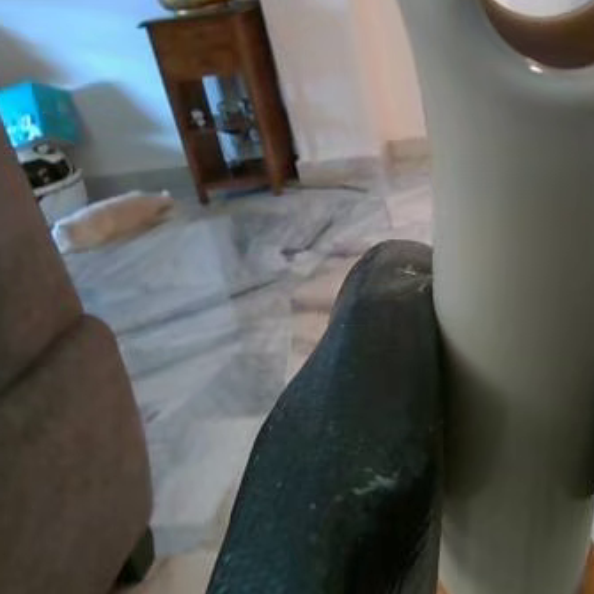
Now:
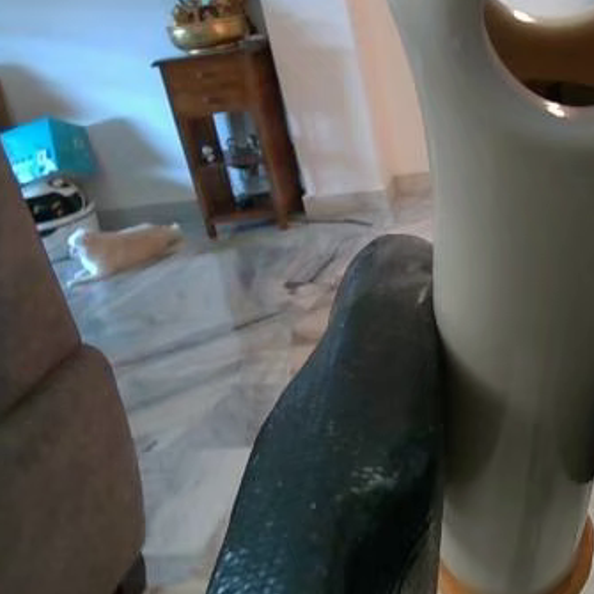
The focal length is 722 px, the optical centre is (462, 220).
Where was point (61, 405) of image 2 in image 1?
[65, 377]
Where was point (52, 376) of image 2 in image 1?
[55, 347]
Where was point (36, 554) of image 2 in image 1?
[45, 529]
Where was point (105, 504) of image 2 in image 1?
[113, 477]
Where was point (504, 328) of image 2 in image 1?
moved
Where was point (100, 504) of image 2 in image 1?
[108, 477]
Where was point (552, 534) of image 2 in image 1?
on the gripper
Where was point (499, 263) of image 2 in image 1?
moved
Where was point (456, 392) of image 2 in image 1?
on the gripper
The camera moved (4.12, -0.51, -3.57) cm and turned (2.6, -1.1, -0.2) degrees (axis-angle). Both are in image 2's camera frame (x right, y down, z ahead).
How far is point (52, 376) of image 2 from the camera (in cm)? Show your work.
Same point in image 1: (55, 347)
Lens distortion: small
With the camera's turn undone = (55, 347) rotated by (-2.6, 1.1, 0.2) degrees = (69, 378)
Disparity in x = 69 - 52 = 17 px
Pixels from centre = 69 - 462 = -393 px
Depth = (focal length * move right - pixels from centre * move ahead) / disparity = (722 * 4.12 - (-393) * (-3.57)) / 17 = (2974.64 - 1403.01) / 17 = 1571.63 / 17 = 92.4 cm
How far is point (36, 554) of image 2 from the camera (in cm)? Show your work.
Same point in image 1: (45, 529)
Lens distortion: small
With the camera's turn undone = (45, 529) rotated by (-2.6, 1.1, 0.2) degrees = (54, 563)
Disparity in x = 54 - 36 = 18 px
Pixels from centre = 54 - 462 = -408 px
Depth = (focal length * move right - pixels from centre * move ahead) / disparity = (722 * 4.12 - (-408) * (-3.57)) / 18 = (2974.64 - 1456.56) / 18 = 1518.08 / 18 = 84.3 cm
